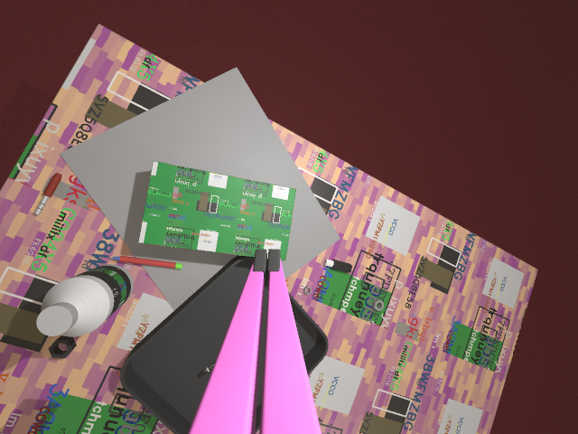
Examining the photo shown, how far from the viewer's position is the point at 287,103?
1425 mm

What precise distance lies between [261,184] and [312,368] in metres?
0.317

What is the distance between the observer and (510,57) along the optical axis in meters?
1.864

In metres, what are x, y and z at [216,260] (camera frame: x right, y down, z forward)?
(-0.122, 0.074, 0.467)

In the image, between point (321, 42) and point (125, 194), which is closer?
point (125, 194)

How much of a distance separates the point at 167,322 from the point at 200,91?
0.370 metres

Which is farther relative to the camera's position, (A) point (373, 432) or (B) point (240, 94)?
(A) point (373, 432)

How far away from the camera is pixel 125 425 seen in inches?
16.86

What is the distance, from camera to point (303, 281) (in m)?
0.512

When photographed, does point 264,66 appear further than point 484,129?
No

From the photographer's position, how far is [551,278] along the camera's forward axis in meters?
1.931

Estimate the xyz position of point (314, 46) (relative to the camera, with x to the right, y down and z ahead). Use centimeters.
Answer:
(13.7, -90.3, 147.2)

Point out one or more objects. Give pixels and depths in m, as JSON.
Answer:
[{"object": "nut", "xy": [58, 351], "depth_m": 0.401}, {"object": "pen", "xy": [148, 262], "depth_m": 0.430}, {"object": "bottle", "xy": [84, 301], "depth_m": 0.306}, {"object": "plug", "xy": [339, 265], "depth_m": 0.520}, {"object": "tray", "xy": [199, 346], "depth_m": 0.454}, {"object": "box", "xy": [215, 212], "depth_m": 0.404}]

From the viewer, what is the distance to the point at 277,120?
140.8cm

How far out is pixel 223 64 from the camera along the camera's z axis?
52.71 inches

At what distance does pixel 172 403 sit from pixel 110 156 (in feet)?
1.312

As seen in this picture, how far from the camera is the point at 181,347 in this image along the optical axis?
0.447 metres

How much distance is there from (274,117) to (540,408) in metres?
2.569
